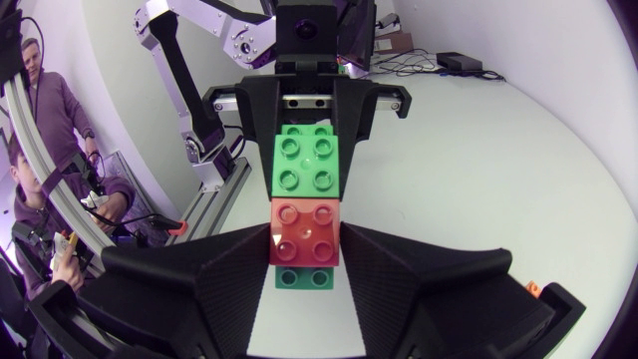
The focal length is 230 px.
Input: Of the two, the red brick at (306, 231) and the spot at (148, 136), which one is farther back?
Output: the spot at (148, 136)
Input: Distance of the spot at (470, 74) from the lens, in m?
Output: 0.671 m
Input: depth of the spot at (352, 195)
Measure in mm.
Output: 370 mm
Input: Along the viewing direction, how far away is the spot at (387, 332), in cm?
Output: 6.2 cm
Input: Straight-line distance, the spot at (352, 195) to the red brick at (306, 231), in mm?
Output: 249 mm
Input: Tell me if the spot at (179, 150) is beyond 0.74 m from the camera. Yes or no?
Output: yes
